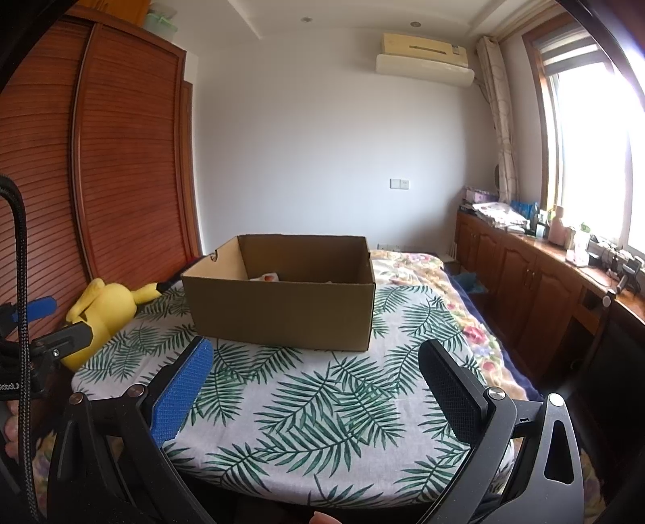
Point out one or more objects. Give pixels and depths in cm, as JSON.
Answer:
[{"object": "palm-leaf cloth", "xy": [323, 403], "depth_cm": 28.1}, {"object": "floral-quilted bed", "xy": [423, 266], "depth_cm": 130.2}]

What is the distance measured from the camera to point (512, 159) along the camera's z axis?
1.372 m

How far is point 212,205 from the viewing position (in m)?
2.262

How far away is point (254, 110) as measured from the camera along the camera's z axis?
1.868 m

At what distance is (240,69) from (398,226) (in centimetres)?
212.6

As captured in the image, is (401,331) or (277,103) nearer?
(401,331)

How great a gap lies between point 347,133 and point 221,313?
1982 mm

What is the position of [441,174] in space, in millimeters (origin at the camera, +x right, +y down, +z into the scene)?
(1119, -826, 1905)

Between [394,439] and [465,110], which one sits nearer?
[394,439]

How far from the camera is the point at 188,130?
6.067 ft

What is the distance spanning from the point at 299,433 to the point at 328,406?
0.054 metres

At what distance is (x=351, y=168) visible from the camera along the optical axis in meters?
2.001

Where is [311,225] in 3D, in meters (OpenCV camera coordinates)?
(-0.043, -0.383, 2.237)

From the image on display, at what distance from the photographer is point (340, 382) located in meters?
0.315

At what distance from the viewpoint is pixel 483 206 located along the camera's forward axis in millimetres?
1535

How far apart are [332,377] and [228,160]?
7.409 feet

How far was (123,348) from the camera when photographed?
0.347 metres

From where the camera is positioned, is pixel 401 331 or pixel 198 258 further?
pixel 198 258
